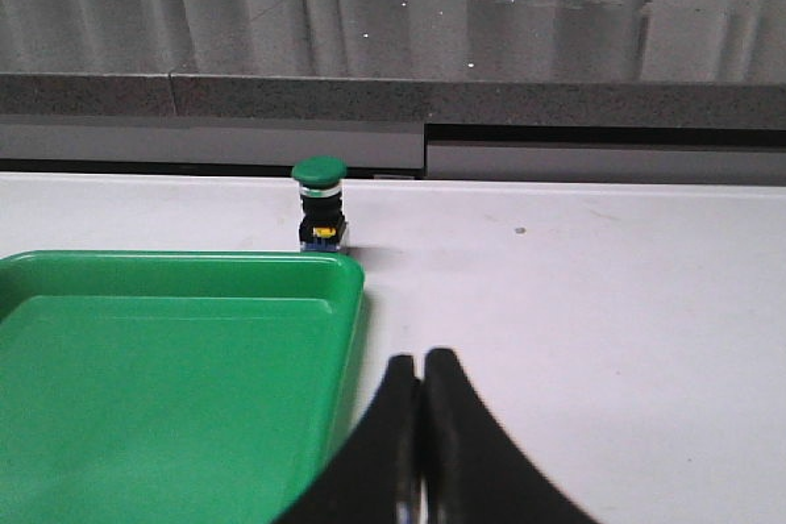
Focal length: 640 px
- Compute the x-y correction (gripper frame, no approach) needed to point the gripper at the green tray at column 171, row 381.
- Move 14.3 centimetres to the left and 14.3 centimetres down.
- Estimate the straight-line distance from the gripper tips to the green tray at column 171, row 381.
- About 30.0 centimetres from the green tray at column 171, row 381.
